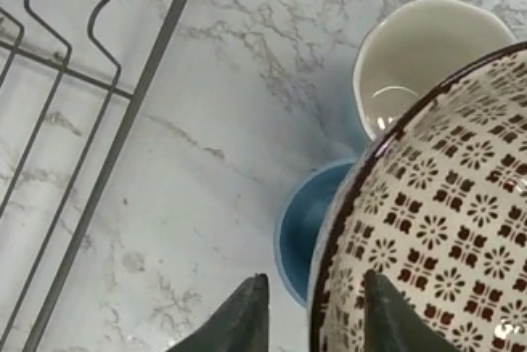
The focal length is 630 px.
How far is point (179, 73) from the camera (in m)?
0.39
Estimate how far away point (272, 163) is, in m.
0.39
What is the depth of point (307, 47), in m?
0.40
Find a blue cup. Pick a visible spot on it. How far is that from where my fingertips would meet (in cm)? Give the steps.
Where the fingertips would meet: pixel (315, 287), depth ≈ 14.9 cm
Blue cup: pixel (298, 229), depth ≈ 29.4 cm
Ahead = object depth - fingertip depth = 29.4 - 14.9 = 14.5 cm
Right of the fingertips ≈ -1.0 cm
Down from the fingertips ≈ -0.9 cm
Total distance = √(ahead² + right² + down²) = √(14.5² + (-1.0)² + (-0.9)²) = 14.6 cm
